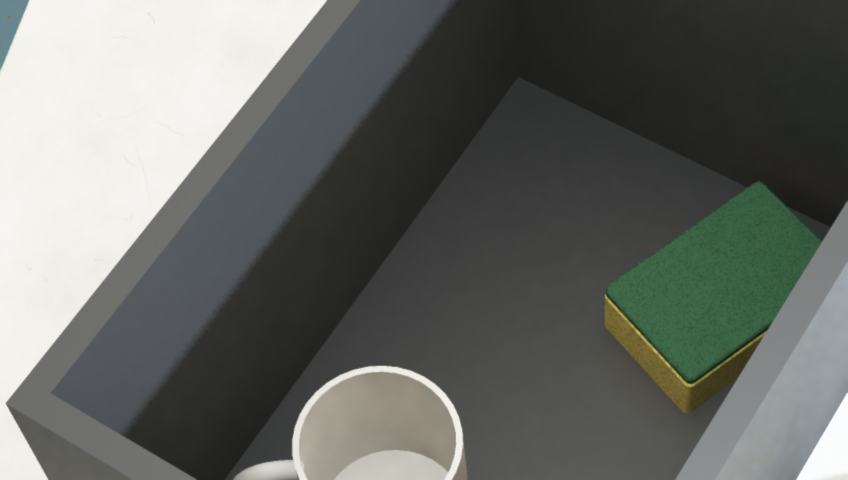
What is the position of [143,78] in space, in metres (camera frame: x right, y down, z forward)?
(-0.162, -0.093, 1.166)

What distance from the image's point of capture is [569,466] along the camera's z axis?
1023mm

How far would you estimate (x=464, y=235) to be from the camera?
1.096m

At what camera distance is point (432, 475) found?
1021 millimetres

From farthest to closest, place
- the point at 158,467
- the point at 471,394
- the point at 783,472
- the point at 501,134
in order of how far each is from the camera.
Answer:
the point at 501,134 > the point at 471,394 > the point at 783,472 > the point at 158,467

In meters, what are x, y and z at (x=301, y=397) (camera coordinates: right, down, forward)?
(-0.064, 0.082, 1.053)

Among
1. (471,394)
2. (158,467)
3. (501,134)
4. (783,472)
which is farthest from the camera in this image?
(501,134)

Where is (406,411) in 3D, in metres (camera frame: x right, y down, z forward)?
(-0.009, 0.084, 0.987)

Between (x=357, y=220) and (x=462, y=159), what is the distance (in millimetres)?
112

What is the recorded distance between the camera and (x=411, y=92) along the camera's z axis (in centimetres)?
101.4

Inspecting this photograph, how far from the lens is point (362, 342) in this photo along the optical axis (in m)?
1.067

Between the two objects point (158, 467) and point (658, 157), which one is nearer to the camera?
point (158, 467)

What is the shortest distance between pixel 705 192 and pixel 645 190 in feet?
0.106

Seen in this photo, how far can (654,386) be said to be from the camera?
1.043 metres

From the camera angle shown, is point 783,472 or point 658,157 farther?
point 658,157

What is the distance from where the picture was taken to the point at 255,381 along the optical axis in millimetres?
1008

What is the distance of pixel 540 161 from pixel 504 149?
0.022m

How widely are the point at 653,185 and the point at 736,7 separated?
0.154 metres

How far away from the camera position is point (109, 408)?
0.874 meters

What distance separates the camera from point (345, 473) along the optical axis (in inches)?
40.36

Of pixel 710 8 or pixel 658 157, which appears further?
pixel 658 157

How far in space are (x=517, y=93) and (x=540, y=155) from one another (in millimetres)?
44

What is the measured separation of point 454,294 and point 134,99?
0.227 meters
